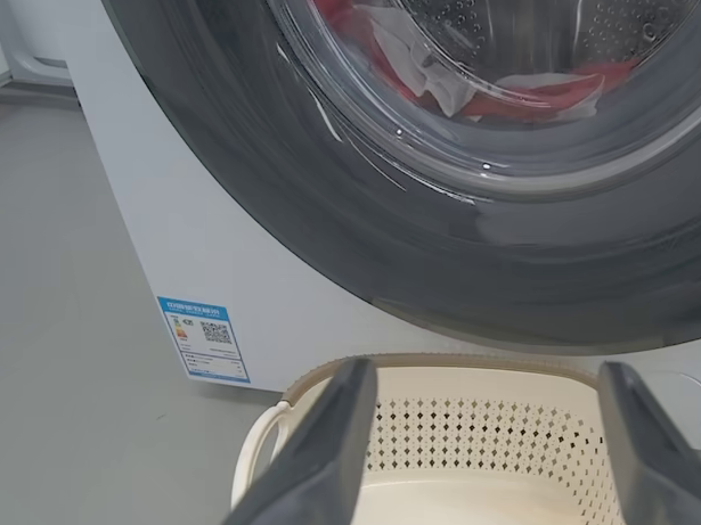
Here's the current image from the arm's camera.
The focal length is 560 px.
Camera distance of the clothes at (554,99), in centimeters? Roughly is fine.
32 centimeters

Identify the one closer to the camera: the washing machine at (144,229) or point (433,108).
point (433,108)

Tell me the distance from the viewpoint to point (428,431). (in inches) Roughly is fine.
17 inches

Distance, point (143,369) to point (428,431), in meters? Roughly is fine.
0.28 meters

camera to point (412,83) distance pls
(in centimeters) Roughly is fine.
35 centimeters

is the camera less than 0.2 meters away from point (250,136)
no

